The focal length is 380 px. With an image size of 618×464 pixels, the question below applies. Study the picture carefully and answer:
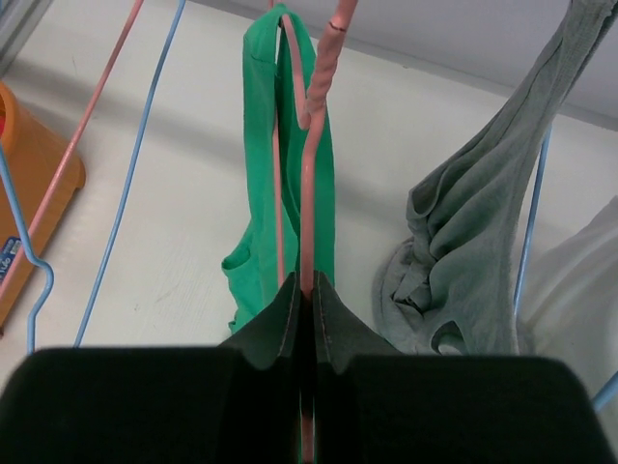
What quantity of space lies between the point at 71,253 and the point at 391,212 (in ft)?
1.571

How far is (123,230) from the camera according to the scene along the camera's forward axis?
563mm

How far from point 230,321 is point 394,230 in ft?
0.870

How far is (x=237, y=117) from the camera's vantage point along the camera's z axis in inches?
23.42

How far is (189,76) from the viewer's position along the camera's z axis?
616 millimetres

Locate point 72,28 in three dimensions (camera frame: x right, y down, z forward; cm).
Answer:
(-41.4, -36.3, 65.1)

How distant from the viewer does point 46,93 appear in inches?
24.54

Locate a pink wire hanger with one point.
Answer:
(307, 193)

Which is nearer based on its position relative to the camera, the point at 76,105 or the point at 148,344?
the point at 148,344

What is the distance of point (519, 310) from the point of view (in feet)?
1.432

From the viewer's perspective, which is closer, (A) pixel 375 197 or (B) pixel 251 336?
(B) pixel 251 336

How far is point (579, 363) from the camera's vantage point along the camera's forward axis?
0.335 m

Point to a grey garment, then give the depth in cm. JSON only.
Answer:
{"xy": [473, 243], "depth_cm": 29.5}

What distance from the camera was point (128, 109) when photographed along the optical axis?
0.609m

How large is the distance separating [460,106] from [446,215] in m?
0.277

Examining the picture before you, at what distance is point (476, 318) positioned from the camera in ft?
0.857

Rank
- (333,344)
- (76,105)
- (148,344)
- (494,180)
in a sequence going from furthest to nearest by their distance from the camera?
(76,105), (148,344), (494,180), (333,344)

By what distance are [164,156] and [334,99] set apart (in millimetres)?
281

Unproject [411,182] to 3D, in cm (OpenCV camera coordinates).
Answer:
(15.1, -8.1, 55.6)
